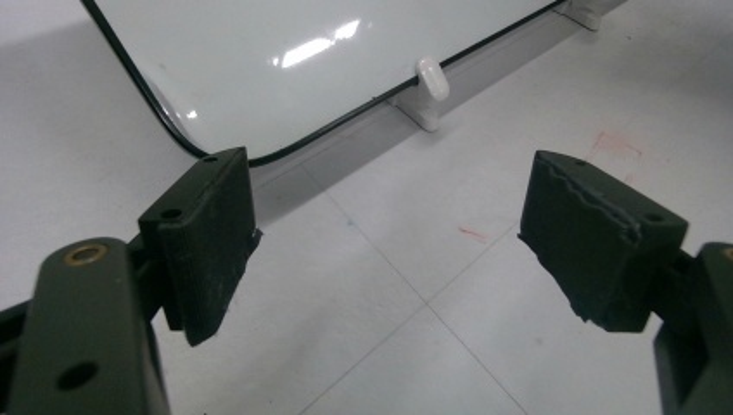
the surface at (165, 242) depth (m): 0.071
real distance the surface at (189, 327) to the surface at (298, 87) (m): 0.112
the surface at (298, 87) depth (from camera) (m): 0.159
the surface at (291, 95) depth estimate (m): 0.158
